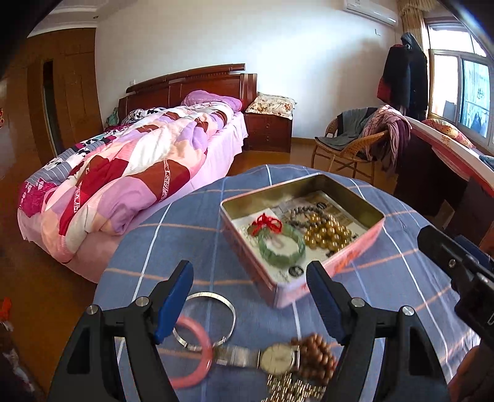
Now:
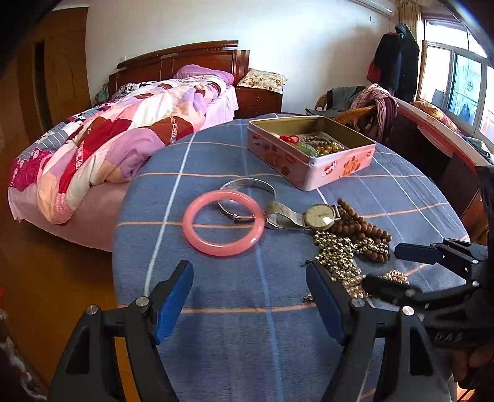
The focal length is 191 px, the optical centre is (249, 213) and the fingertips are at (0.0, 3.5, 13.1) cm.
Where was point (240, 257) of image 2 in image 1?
[186, 390]
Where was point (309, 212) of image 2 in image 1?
[266, 351]
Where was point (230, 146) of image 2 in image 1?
[202, 231]
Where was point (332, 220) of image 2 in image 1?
[288, 368]
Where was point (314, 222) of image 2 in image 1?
[269, 365]
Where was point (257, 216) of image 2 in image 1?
[205, 357]
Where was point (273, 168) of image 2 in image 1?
[244, 269]
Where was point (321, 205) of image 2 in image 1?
[282, 345]
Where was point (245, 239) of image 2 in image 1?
[192, 377]
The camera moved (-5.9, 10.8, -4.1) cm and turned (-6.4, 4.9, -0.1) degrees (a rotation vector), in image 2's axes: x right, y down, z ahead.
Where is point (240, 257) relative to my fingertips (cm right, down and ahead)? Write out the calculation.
Match in image 1: (186, 390)
Lens distortion: too large to triangulate
Depth by eye ≈ 16.1 cm
Right of the camera = (x - centre x) * depth / focal length = (240 - 249) * 16.1 / 191 = -0.8 cm
Down from the camera = (y - centre y) * depth / focal length = (257 - 213) * 16.1 / 191 = 3.7 cm
Offset = (right, down, depth) - fingertips = (-0.8, 3.7, 16.1) - (0.0, 3.5, 13.1) = (-0.8, 0.2, 3.0) cm
Between the fingers? no
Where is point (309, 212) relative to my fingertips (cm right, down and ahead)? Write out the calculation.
Match in image 1: (266, 351)
Lens distortion: too large to triangulate
Depth by eye ≈ 19.2 cm
Right of the camera ≈ 6.3 cm
Down from the camera ≈ 0.0 cm
Offset = (right, down, depth) - fingertips = (6.3, 0.0, 19.2) - (0.0, 3.5, 13.1) = (6.3, -3.5, 6.1) cm
Between the fingers? no
